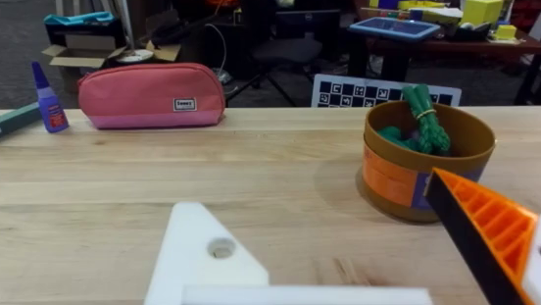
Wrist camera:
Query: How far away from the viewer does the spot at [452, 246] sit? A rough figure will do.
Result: 39 centimetres
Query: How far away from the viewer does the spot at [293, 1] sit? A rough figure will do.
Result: 360 centimetres
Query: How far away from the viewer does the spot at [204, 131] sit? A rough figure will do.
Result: 60 centimetres
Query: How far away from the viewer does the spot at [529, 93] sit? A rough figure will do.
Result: 263 centimetres
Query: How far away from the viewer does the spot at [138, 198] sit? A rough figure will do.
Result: 47 centimetres
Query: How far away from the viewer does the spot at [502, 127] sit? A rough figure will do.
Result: 62 centimetres
